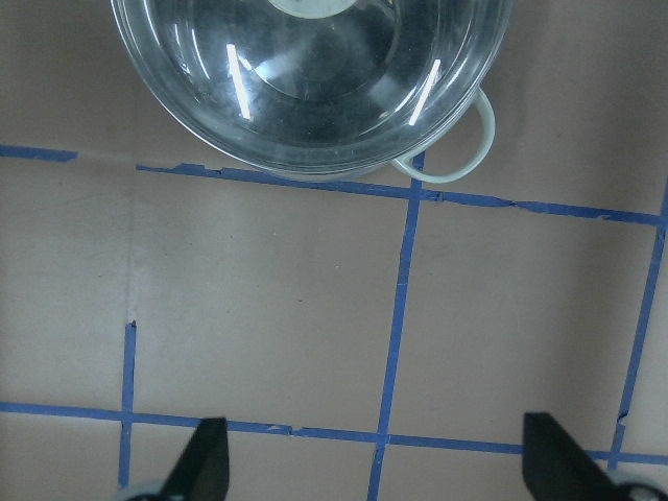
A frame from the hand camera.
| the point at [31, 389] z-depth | 17.8in. |
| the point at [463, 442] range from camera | 18.8in. |
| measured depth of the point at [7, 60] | 16.1in. |
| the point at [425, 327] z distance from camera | 18.0in. |
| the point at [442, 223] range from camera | 17.5in. |
